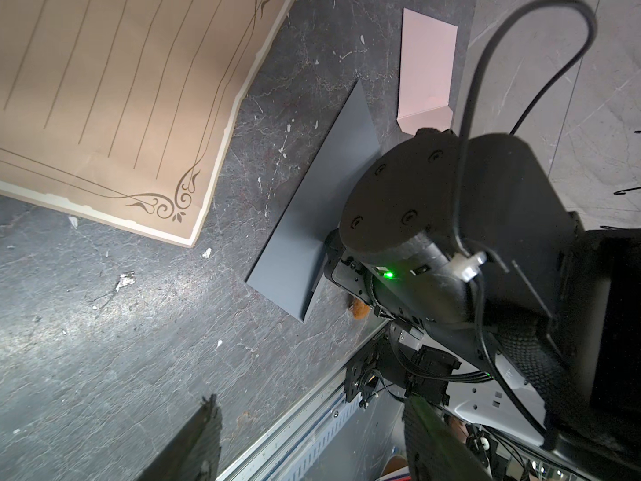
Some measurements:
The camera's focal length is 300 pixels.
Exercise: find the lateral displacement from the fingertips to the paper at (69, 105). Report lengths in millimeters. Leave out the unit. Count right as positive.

-107

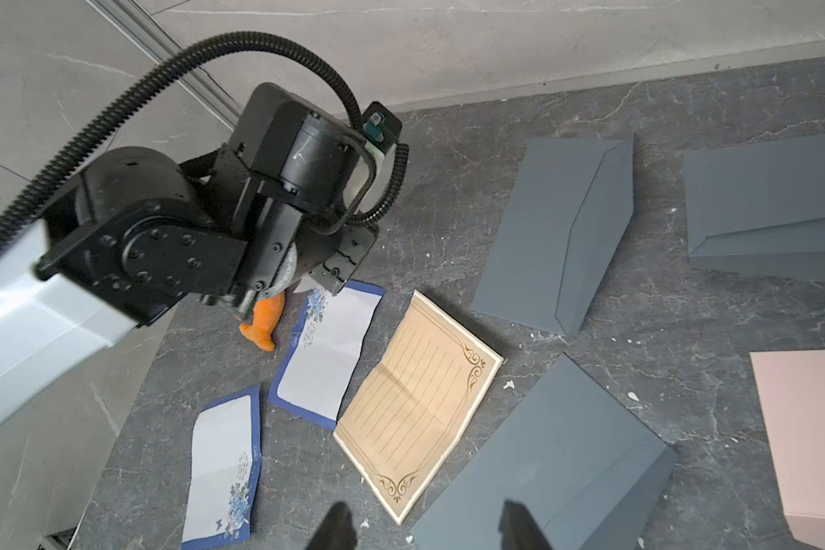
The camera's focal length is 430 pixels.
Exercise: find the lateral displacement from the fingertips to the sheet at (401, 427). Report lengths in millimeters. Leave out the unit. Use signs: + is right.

-37

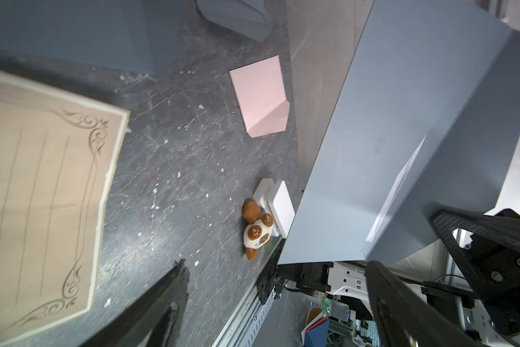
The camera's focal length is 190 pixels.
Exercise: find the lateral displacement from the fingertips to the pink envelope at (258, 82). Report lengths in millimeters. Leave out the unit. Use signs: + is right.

-43

